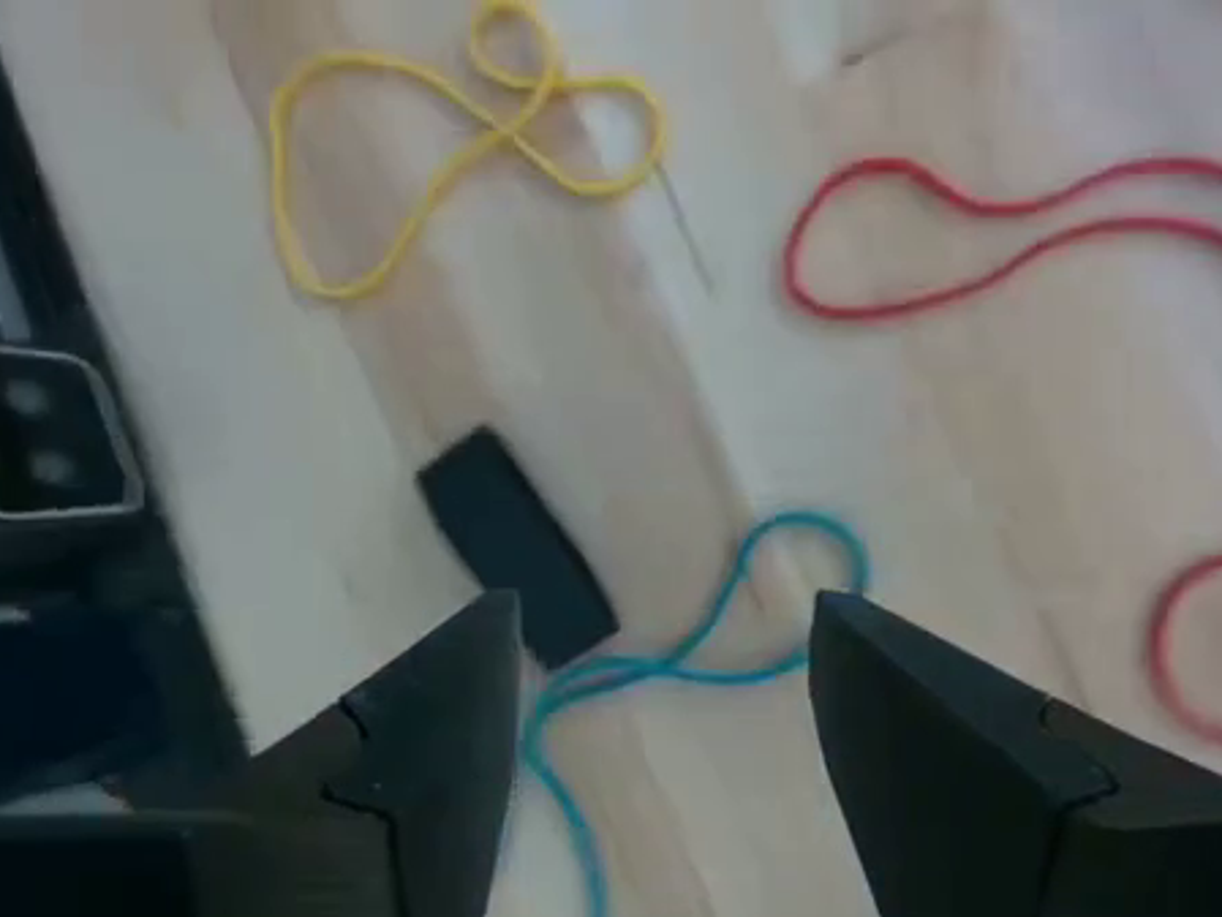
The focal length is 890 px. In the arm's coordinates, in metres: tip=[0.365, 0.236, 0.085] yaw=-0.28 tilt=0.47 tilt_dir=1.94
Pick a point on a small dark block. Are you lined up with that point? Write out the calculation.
Small dark block: pixel (515, 540)
Where the gripper would land: (765, 577)
Error right in the picture ≈ -0.052 m
Error up in the picture ≈ 0.008 m
Picture right, in the arm's axes = (cos(yaw), sin(yaw)) = (cos(-0.28), sin(-0.28)) = (0.961, -0.276)
Picture up, in the arm's axes = (-sin(yaw), cos(yaw)) = (0.276, 0.961)
Move = error right × picture right + error up × picture up = -0.052 × (0.961, -0.276) + 0.008 × (0.276, 0.961) = (-0.048, 0.022) m
Target = tip + move = (0.365, 0.236) + (-0.048, 0.022) = (0.317, 0.258) m
Length of the move = √((-0.048)² + 0.022²) = 0.053 m
Lined up (within 0.02 m)? 0.053 ≥ 0.02, so no
